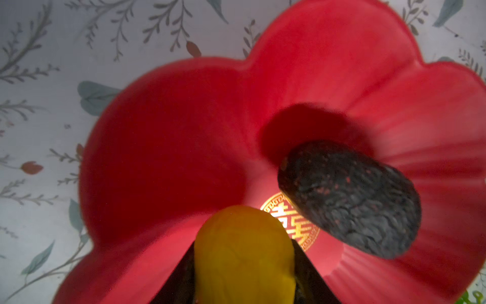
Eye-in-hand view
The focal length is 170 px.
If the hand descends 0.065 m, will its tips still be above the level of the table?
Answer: no
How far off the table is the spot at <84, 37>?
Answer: 0.000 m
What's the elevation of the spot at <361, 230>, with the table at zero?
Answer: 0.054 m
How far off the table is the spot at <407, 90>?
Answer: 0.040 m
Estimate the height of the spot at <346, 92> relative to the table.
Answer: 0.030 m
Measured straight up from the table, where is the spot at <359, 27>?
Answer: 0.047 m
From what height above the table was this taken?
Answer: 0.118 m
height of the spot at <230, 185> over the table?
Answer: 0.000 m
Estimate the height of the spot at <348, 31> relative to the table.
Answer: 0.046 m
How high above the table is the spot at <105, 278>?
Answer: 0.041 m
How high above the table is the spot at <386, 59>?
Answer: 0.046 m
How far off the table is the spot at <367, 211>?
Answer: 0.054 m
